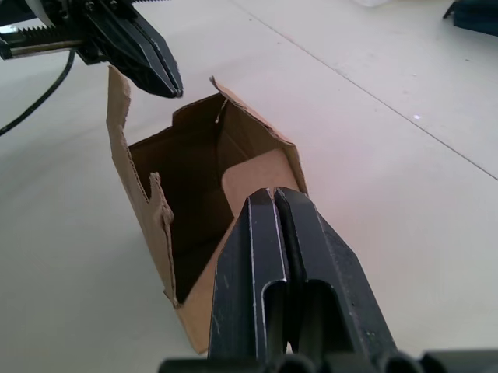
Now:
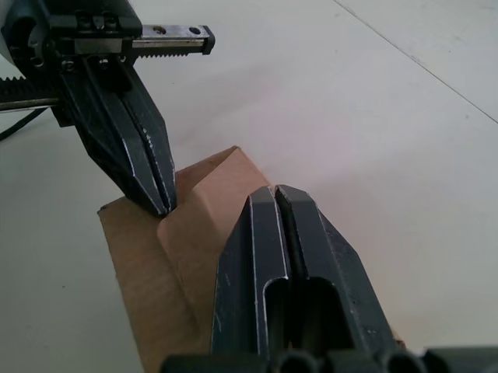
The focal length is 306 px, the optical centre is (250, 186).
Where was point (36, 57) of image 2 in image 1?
moved
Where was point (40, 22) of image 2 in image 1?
out of view
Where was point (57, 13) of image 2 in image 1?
out of view
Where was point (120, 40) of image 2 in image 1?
out of view
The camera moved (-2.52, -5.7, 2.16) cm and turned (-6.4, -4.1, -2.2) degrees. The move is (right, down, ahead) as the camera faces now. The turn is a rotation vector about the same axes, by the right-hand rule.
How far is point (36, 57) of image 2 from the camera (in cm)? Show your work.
Match in image 1: it moved, so can't triangulate
Depth ≈ 13.0 cm
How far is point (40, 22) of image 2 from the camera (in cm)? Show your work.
Match in image 1: out of view, so can't triangulate
Depth ≈ 11.6 cm
